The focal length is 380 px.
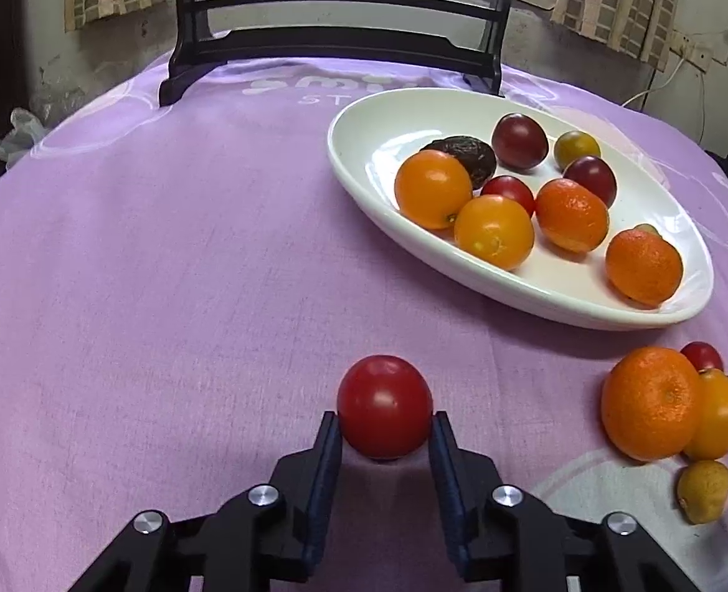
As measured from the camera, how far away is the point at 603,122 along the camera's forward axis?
1.186ft

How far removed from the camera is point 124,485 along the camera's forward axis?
3.97 inches

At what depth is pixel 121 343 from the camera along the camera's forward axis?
0.453ft

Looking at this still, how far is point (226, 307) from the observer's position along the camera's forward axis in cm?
15.5

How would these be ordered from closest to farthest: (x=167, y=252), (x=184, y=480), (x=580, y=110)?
(x=184, y=480)
(x=167, y=252)
(x=580, y=110)

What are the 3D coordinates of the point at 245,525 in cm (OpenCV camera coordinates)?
(-2.5, 4.6, 6.5)

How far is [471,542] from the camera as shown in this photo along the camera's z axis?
6.3cm

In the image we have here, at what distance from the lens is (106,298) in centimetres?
15.2

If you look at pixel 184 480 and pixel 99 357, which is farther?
pixel 99 357

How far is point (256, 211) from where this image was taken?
0.656 ft

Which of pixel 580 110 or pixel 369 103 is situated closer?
pixel 369 103

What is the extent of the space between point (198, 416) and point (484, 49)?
17.96 inches

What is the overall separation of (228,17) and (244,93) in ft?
2.602

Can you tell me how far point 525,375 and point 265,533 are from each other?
11.8 cm

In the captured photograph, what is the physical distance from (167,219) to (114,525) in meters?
0.157

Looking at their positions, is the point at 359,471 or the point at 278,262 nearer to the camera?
the point at 359,471

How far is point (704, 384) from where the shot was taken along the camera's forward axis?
4.35 inches

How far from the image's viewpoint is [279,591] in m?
0.087

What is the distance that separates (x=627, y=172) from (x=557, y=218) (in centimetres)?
15.8

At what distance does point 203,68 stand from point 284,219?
34.0cm

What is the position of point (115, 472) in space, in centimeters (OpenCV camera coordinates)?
(-8.9, 5.9, 10.3)

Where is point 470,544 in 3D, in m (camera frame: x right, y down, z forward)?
(0.021, 0.049, 0.062)

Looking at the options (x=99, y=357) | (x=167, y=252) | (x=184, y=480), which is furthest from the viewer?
(x=167, y=252)
